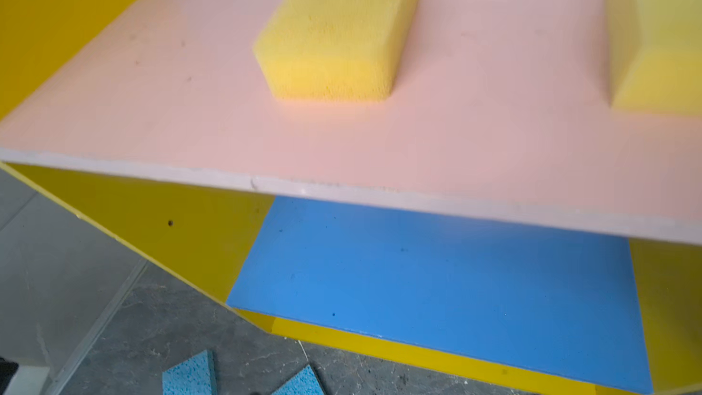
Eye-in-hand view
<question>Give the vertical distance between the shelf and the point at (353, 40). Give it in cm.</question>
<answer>2.5 cm</answer>
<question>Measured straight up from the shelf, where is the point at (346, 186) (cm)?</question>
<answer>0.0 cm</answer>
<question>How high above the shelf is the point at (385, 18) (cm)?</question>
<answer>2.5 cm</answer>
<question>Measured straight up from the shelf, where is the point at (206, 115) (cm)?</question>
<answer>0.0 cm</answer>
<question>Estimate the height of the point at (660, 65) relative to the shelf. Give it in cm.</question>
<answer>2.2 cm</answer>
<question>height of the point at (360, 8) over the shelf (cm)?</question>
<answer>2.6 cm</answer>
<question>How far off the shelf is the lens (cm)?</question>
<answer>10.9 cm</answer>
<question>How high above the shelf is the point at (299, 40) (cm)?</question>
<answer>2.6 cm</answer>
